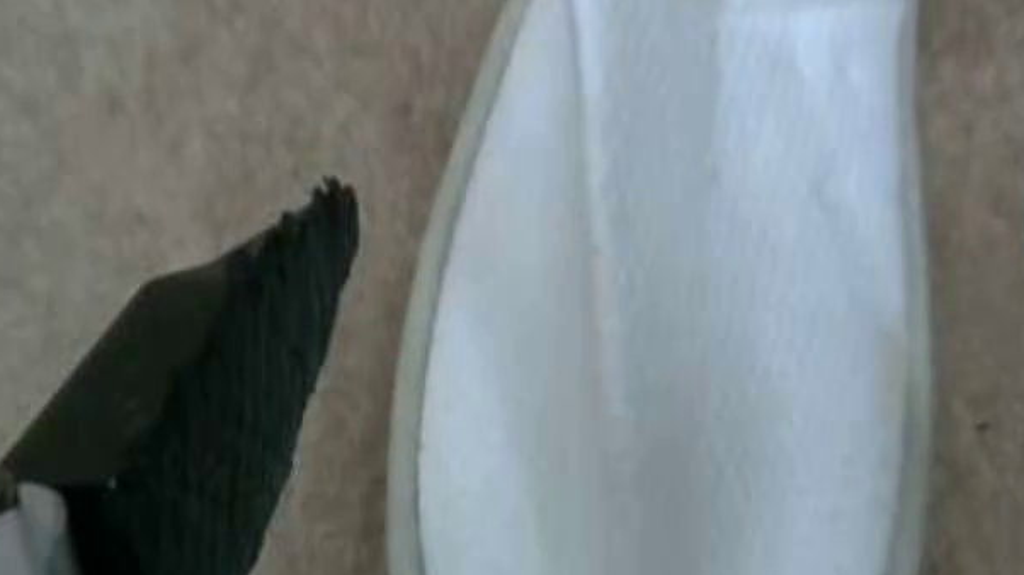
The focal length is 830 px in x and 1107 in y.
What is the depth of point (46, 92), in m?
0.20
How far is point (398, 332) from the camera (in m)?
0.19
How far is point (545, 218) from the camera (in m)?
0.17
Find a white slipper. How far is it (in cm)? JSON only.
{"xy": [713, 284], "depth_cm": 16.4}
